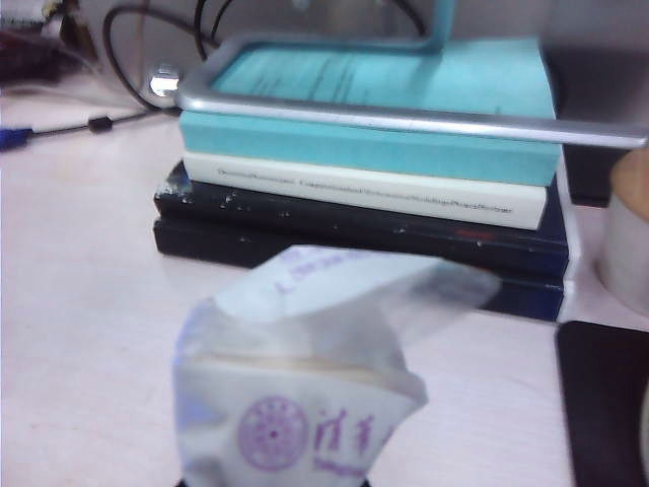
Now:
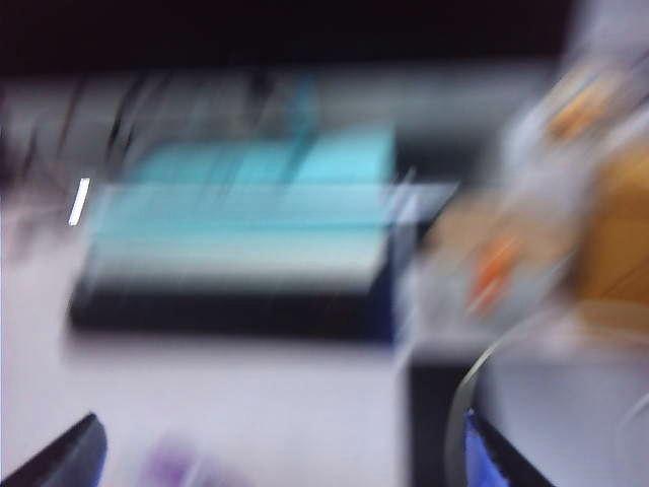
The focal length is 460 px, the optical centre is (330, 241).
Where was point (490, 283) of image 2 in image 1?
out of view
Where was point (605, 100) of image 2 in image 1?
out of view
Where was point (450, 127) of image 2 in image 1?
[618, 39]
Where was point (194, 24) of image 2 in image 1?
out of view
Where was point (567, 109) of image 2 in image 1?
out of view
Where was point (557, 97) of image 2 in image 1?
out of view
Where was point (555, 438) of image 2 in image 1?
out of view
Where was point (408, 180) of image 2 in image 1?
hidden
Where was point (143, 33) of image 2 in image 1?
out of view
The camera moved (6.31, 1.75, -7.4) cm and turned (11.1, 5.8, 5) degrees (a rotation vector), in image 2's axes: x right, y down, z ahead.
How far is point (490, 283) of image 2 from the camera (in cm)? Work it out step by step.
Same point in image 1: out of view, so can't triangulate
Estimated depth ≈ 32.4 cm
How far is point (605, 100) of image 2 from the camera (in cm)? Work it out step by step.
Same point in image 1: out of view, so can't triangulate
Estimated depth ≈ 36.3 cm
